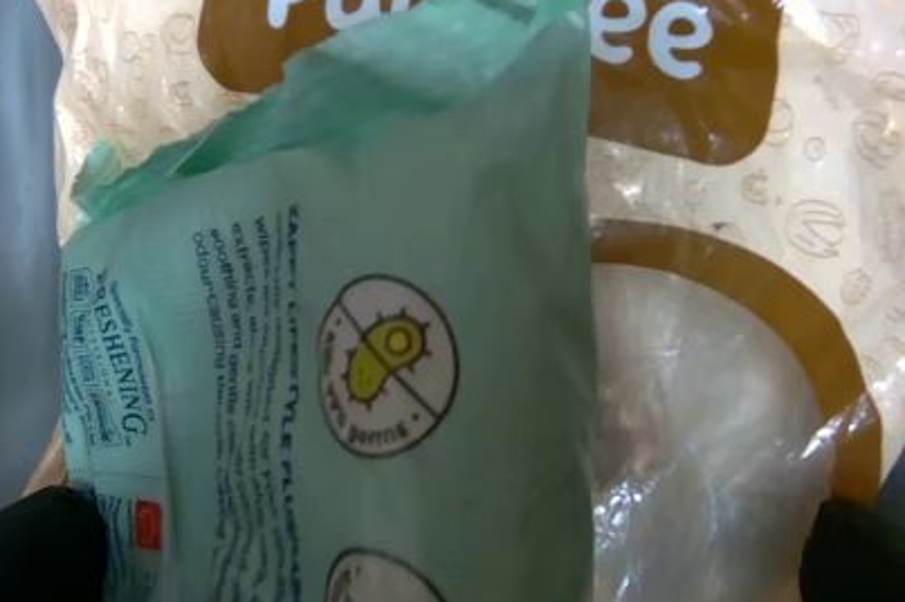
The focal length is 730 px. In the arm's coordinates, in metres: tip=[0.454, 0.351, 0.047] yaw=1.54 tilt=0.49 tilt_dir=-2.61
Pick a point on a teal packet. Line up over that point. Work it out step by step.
Teal packet: at (328, 342)
Going straight down, the gripper lands at: (442, 531)
Error right in the picture ≈ -0.007 m
Error up in the picture ≈ 0.028 m
Picture right, in the arm's axes = (cos(yaw), sin(yaw)) = (cos(1.54), sin(1.54)) = (0.031, 1.000)
Picture up, in the arm's axes = (-sin(yaw), cos(yaw)) = (-1.000, 0.031)
Move = error right × picture right + error up × picture up = -0.007 × (0.031, 1.000) + 0.028 × (-1.000, 0.031) = (-0.028, -0.006) m
Target = tip + move = (0.454, 0.351) + (-0.028, -0.006) = (0.426, 0.345) m
Distance to move = √((-0.028)² + (-0.006)²) = 0.029 m
Already lined up (within 0.02 m)? 0.029 ≥ 0.02, so no
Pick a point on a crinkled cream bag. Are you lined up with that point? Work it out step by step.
Crinkled cream bag: at (867, 23)
Going straight down, the gripper lands at: (442, 531)
Error right in the picture ≈ 0.051 m
Error up in the picture ≈ 0.068 m
Picture right, in the arm's axes = (cos(yaw), sin(yaw)) = (cos(1.54), sin(1.54)) = (0.031, 1.000)
Picture up, in the arm's axes = (-sin(yaw), cos(yaw)) = (-1.000, 0.031)
Move = error right × picture right + error up × picture up = 0.051 × (0.031, 1.000) + 0.068 × (-1.000, 0.031) = (-0.066, 0.053) m
Target = tip + move = (0.454, 0.351) + (-0.066, 0.053) = (0.388, 0.404) m
Distance to move = √((-0.066)² + 0.053²) = 0.085 m
Lined up (within 0.02 m)? 0.085 ≥ 0.02, so no
